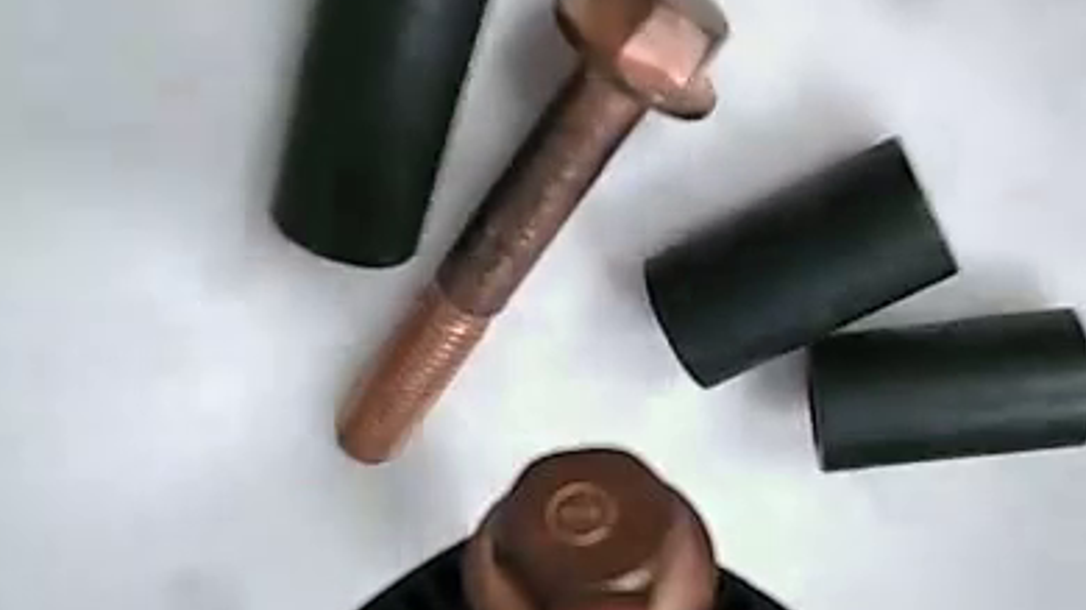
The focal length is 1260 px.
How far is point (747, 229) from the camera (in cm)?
14.7
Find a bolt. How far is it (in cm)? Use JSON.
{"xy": [583, 575], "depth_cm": 10.9}
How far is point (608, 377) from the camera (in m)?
0.176
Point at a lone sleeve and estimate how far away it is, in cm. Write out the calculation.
Position in the image: (380, 87)
Edges: (296, 73), (453, 119)
Span in pixels = sqrt((453 - 296)**2 + (119 - 73)**2) = 164 px
True span ~ 1.7 cm
Depth = focal length * true span / span in pixels = 1260 * 1.7 / 164 = 13.1 cm
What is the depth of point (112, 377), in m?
0.180
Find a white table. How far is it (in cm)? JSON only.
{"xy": [4, 558], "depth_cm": 19.5}
